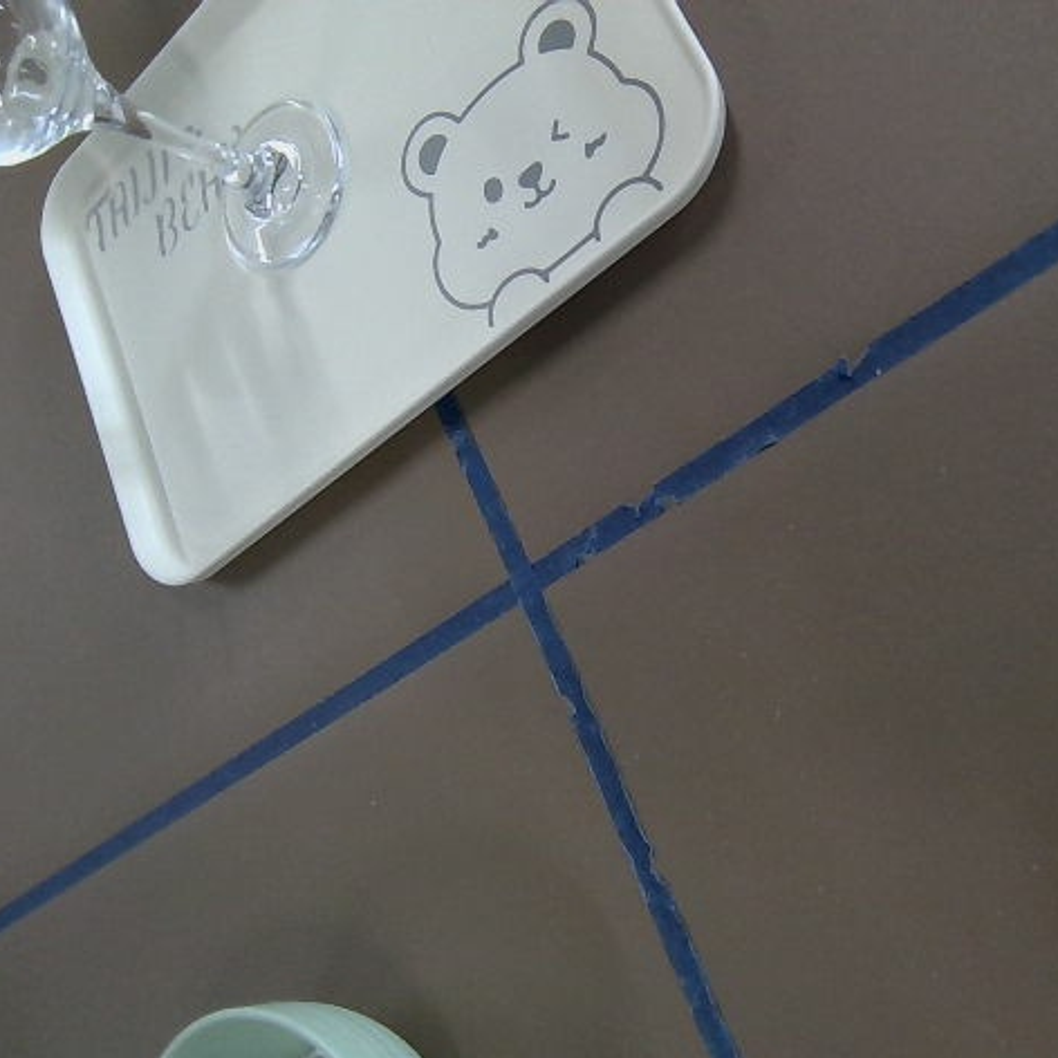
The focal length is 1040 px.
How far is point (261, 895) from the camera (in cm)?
41.7
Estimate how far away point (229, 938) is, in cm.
42.5
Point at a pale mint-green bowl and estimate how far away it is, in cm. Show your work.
Position in the image: (261, 1041)
Edge pixels: (175, 1038), (400, 1038)
Apparent size = 400 - 175 = 225 px
Physical size ≈ 7.9 cm
Depth = focal length × physical size / apparent size = 1040 × 7.9 / 225 = 36.5 cm
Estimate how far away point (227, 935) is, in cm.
42.5
